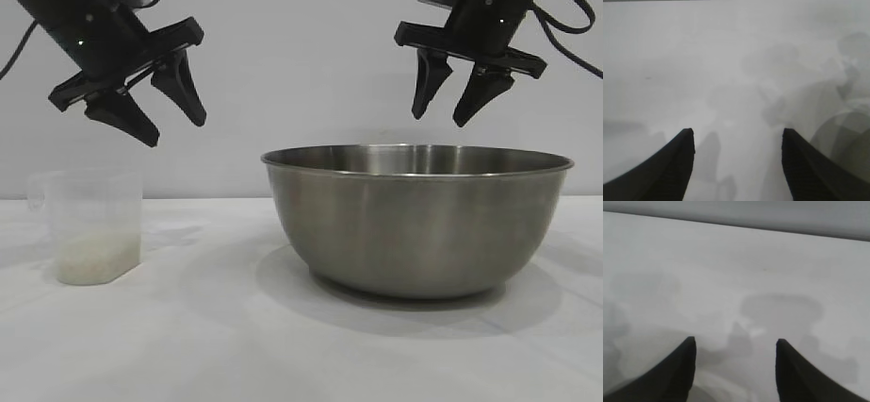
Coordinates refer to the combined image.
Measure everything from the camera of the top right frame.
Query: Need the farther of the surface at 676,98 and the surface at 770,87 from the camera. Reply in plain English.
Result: That would be the surface at 770,87.
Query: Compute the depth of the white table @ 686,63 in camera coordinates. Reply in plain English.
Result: It's about 256 millimeters away.
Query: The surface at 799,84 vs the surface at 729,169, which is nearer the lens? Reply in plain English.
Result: The surface at 729,169 sits closer.
